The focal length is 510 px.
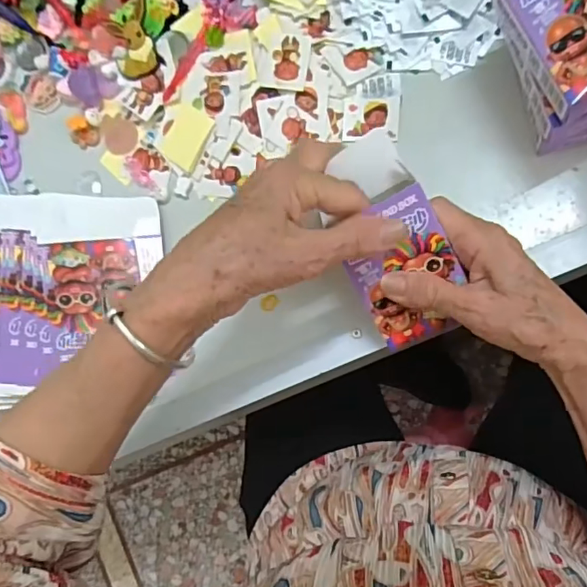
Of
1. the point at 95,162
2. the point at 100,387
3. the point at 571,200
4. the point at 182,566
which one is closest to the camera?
the point at 100,387

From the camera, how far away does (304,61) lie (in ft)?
1.357

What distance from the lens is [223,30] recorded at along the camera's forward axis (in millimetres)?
434

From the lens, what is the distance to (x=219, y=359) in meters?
0.395

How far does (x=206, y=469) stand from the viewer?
1044 mm

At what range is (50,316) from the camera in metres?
0.407

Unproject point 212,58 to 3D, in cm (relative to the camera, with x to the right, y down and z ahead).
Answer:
(-5.3, -16.2, 43.1)

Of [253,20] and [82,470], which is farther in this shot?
[253,20]

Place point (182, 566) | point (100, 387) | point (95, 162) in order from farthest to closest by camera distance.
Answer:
point (182, 566) > point (95, 162) > point (100, 387)

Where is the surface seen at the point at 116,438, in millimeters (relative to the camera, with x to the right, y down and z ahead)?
(-96, 83, 290)

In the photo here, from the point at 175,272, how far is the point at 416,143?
214 millimetres

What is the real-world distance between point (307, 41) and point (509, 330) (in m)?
0.261

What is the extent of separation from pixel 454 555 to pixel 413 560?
2.4 cm

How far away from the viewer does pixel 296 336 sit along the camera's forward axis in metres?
0.389

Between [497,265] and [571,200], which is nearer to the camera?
[497,265]

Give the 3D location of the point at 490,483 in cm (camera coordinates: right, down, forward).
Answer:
(15.3, 14.8, 36.2)

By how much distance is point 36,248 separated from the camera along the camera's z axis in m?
0.419

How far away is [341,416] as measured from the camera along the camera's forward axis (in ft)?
1.813

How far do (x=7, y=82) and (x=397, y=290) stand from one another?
36.4cm

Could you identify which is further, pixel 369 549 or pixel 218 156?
pixel 218 156

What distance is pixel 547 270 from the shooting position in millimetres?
344

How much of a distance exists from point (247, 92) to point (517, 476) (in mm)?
356

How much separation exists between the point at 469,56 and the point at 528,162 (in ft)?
0.281
